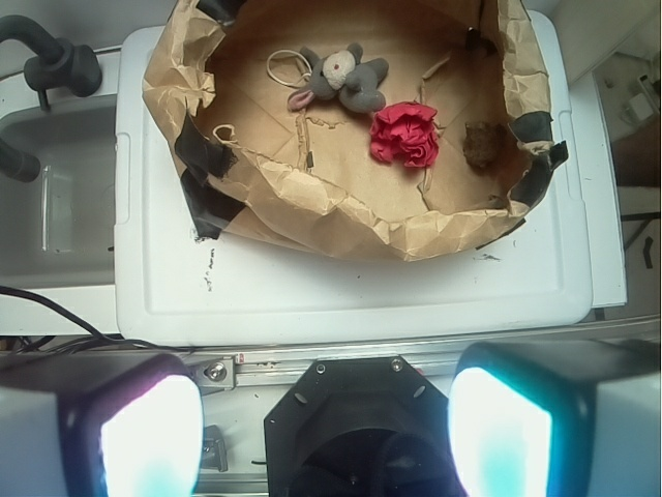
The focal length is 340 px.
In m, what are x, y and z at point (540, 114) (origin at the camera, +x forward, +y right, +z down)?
(0.190, 0.132, -0.082)

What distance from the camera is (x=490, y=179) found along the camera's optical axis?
0.290m

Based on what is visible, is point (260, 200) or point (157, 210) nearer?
point (260, 200)

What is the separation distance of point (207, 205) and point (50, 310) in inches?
8.36

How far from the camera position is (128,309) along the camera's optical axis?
29.9 centimetres

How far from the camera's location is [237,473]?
28.3 centimetres

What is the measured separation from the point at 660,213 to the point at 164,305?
47.2cm

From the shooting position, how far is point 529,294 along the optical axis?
0.286 metres

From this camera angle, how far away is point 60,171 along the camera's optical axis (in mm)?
339

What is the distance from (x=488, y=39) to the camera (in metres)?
0.264

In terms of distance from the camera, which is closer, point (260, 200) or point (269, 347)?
point (260, 200)

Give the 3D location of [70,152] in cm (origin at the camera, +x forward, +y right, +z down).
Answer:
(33.9, -25.5, -10.5)

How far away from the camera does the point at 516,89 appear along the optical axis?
0.198 m

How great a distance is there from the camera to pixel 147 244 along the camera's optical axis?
30.3cm

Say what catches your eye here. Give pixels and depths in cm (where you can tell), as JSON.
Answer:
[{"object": "white lid", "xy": [342, 289], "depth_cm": 29.2}, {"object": "red paper ball", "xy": [405, 135], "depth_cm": 26.2}, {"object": "basket", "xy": [342, 224]}, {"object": "rock", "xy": [480, 145], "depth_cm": 27.2}]

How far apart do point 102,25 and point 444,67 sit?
1.083 feet

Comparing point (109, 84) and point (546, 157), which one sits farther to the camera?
point (109, 84)

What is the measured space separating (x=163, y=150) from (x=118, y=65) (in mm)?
115
